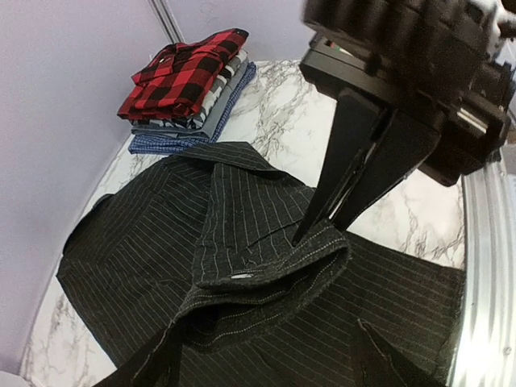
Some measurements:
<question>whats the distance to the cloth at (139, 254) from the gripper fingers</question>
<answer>374 mm</answer>
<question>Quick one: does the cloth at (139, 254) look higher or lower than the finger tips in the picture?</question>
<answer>higher</answer>
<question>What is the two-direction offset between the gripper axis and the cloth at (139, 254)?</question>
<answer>203 mm to the left, 163 mm down</answer>
